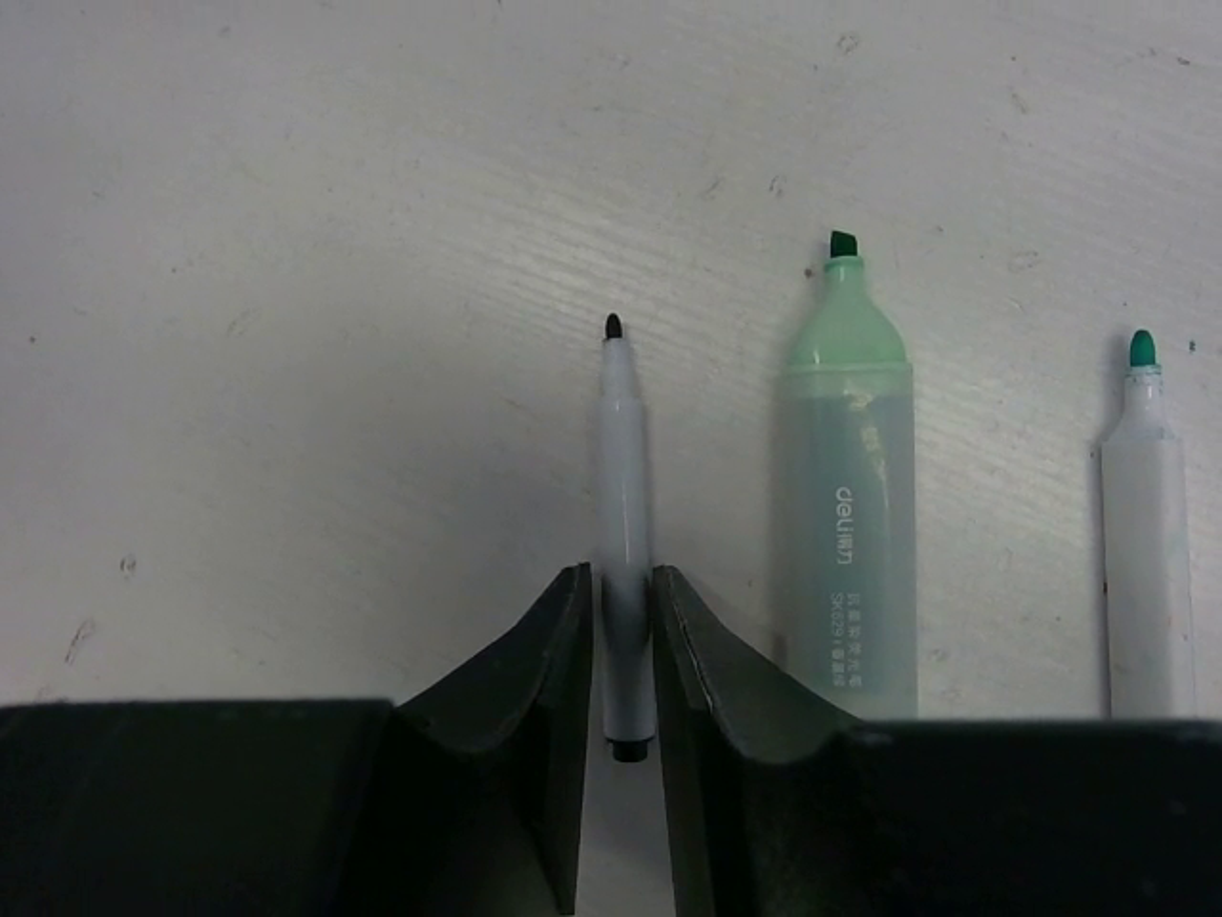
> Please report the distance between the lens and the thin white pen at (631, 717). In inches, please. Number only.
5.8
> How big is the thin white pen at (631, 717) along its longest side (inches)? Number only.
3.5
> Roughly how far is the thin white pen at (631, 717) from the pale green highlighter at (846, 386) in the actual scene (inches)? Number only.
3.0
